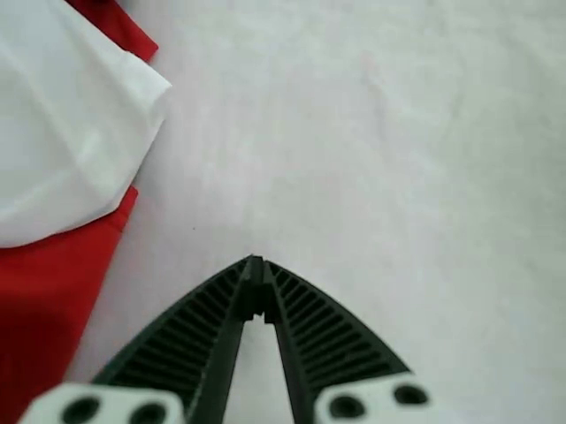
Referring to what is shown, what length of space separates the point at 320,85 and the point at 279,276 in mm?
75

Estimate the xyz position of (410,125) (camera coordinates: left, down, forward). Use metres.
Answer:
(-0.045, -0.031, 0.142)

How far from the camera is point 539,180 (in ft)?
0.436

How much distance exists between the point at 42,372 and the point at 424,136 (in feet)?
0.519

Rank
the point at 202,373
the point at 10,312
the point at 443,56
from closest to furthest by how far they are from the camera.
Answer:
1. the point at 202,373
2. the point at 10,312
3. the point at 443,56

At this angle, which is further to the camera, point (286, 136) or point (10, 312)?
point (286, 136)

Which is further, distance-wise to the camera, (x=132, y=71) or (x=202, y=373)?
(x=132, y=71)

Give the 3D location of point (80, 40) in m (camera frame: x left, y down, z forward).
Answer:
(0.065, -0.056, 0.129)

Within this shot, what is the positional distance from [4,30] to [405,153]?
12.6 centimetres

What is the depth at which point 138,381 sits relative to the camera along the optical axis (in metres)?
0.081

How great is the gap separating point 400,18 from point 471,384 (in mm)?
130

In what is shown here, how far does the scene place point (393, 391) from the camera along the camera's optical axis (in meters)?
0.075

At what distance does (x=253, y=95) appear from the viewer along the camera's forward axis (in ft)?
0.503

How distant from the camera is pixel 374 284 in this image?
0.138 metres

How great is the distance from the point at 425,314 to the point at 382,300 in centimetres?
1.4

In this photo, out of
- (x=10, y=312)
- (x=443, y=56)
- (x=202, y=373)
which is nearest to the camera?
(x=202, y=373)

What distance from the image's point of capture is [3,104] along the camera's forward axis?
106 mm

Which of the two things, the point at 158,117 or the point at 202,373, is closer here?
the point at 202,373

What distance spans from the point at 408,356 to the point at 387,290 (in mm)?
22

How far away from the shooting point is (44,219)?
12.3 centimetres

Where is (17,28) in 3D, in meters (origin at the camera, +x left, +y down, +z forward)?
(0.074, -0.051, 0.111)

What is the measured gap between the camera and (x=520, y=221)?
13.2 centimetres

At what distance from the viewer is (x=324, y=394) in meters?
0.073
